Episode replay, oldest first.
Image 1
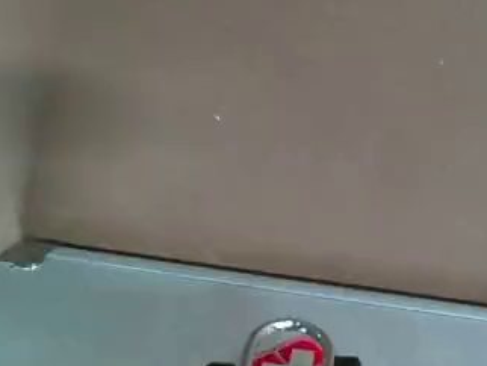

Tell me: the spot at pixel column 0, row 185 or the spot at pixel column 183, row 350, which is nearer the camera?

The spot at pixel column 183, row 350.

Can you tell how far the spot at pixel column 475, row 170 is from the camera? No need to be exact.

0.19 m.

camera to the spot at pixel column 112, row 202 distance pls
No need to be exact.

0.23 m.

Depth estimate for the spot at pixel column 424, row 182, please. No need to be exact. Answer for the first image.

0.19 m.

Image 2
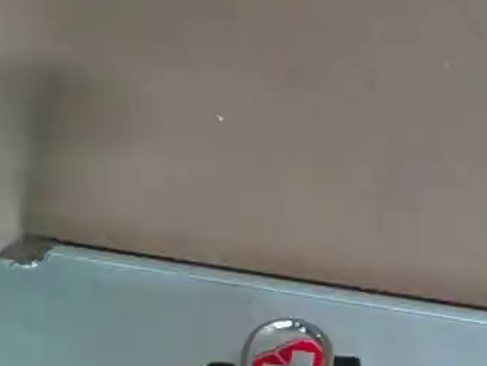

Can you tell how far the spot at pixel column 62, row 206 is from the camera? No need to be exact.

0.24 m.

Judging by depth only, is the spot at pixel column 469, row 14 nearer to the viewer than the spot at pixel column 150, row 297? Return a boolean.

True

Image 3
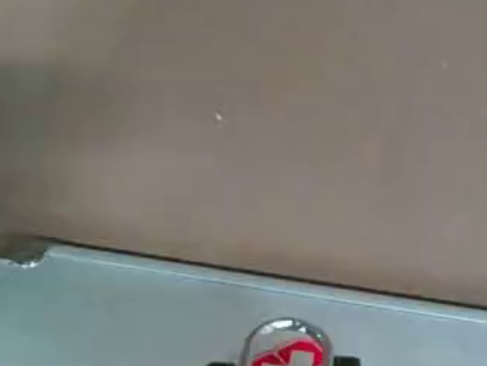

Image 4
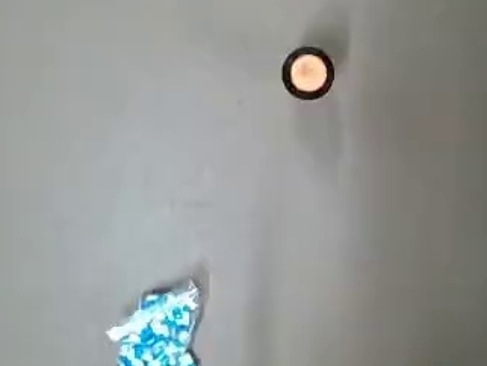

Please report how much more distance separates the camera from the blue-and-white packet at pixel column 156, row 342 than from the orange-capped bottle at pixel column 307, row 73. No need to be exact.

0.13 m.

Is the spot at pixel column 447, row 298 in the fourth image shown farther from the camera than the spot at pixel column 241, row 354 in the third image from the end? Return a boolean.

True

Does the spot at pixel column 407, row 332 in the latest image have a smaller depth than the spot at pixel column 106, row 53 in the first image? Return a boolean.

False

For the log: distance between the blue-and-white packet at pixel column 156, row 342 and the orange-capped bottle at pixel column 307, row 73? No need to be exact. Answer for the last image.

0.32 m.

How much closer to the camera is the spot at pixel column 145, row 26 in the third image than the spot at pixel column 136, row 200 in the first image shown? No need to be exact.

0.03 m.

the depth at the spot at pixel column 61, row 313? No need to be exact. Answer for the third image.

0.20 m.

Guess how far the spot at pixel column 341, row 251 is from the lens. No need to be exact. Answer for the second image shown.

0.21 m.

